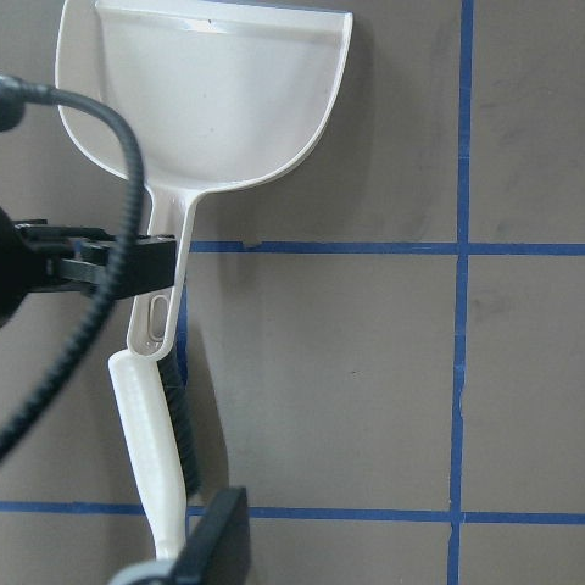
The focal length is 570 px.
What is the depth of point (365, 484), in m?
0.50
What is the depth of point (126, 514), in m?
0.51
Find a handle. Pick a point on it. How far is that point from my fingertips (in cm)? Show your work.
Where the fingertips would meet: pixel (417, 498), depth ≈ 16.0 cm
Handle: pixel (144, 413), depth ≈ 44.6 cm
Forward = object depth - fingertip depth = 44.6 - 16.0 = 28.6 cm
Right of the fingertips ≈ -19.4 cm
Down from the fingertips ≈ 3.7 cm
Straight-line distance = √(forward² + right² + down²) = √(28.6² + (-19.4)² + 3.7²) = 34.8 cm
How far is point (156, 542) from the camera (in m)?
0.45
